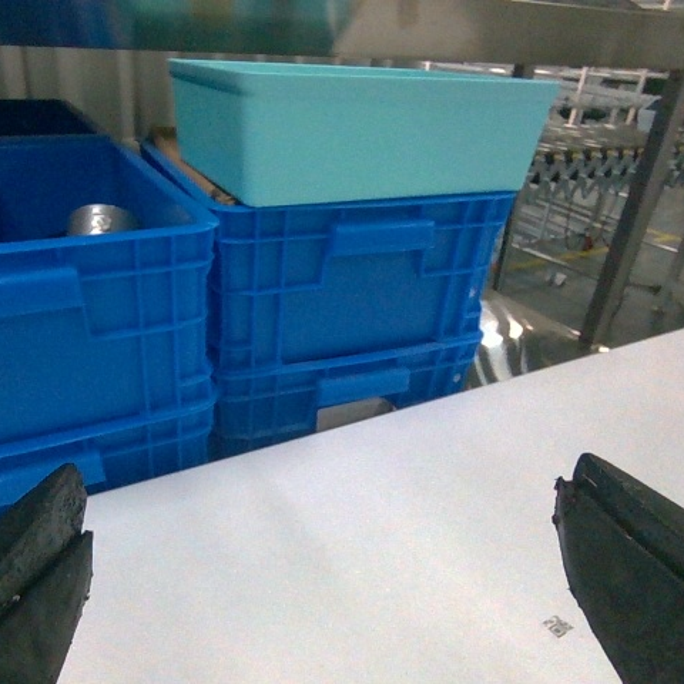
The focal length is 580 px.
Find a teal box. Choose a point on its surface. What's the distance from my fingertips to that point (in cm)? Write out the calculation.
Where the fingertips would meet: at (329, 485), depth ≈ 10.0 cm
Teal box: at (282, 134), depth ≈ 44.6 cm
Forward = object depth - fingertip depth = 44.6 - 10.0 = 34.6 cm
Right of the fingertips ≈ -0.6 cm
Down from the fingertips ≈ -19.4 cm
Distance = sqrt(forward^2 + right^2 + down^2) = sqrt(34.6^2 + (-0.6)^2 + (-19.4)^2) = 39.7 cm
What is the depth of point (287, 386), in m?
0.569
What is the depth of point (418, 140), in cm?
49.4
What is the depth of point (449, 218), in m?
0.555
